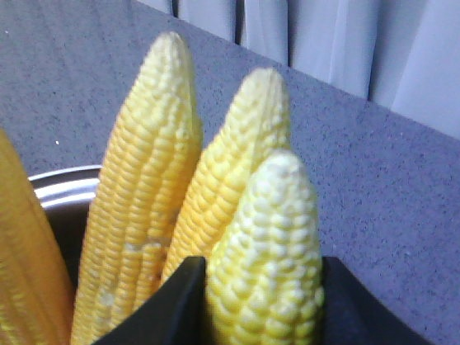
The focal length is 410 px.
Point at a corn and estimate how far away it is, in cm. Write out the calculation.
Position in the image: (265, 295)
Edge pixels: (206, 271), (321, 277)
Size in the image = sqrt((321 - 206)^2 + (277 - 271)^2) = 115 px
Real size: about 3.0 cm
Distance = focal length * real size / size in the image = 410 * 3.0 / 115 = 10.7 cm
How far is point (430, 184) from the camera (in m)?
0.407
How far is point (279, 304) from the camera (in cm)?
10.0
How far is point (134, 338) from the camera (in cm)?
7.5
